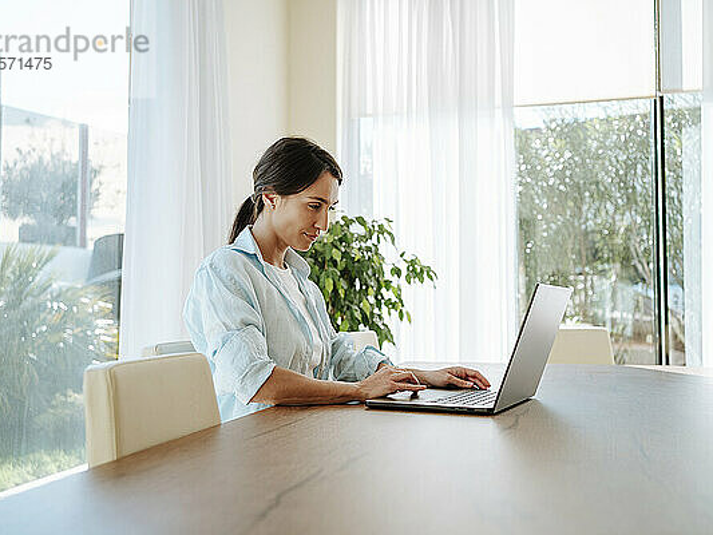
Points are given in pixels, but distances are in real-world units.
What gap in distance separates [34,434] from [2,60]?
120cm

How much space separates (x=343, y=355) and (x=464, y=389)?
1.38 ft

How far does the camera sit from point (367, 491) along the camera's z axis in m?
0.84

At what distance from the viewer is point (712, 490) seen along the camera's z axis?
0.85m

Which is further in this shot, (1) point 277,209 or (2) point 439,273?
(2) point 439,273

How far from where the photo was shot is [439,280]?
4352 mm

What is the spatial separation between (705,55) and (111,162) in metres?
2.88

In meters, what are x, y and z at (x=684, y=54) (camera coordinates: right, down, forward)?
(1.67, -1.09, 4.18)

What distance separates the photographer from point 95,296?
9.83ft

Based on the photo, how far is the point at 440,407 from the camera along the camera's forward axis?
54.8 inches

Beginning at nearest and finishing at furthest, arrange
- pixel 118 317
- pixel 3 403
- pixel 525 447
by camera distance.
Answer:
1. pixel 525 447
2. pixel 3 403
3. pixel 118 317

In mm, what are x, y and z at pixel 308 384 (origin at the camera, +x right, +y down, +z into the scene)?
(-92, 223, 1568)

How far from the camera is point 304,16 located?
4.64 metres

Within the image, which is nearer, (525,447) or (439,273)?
(525,447)

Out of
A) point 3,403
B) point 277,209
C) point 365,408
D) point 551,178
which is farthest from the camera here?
point 551,178

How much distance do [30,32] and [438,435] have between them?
2.17 metres

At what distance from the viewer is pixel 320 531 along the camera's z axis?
694mm

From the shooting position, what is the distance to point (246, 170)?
4.07 m

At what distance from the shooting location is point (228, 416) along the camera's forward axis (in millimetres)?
1821

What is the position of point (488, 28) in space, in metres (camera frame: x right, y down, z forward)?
(0.70, -1.26, 4.34)

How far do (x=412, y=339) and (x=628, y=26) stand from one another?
2004 mm

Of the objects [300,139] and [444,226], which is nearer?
[300,139]

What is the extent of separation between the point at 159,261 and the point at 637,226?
254cm
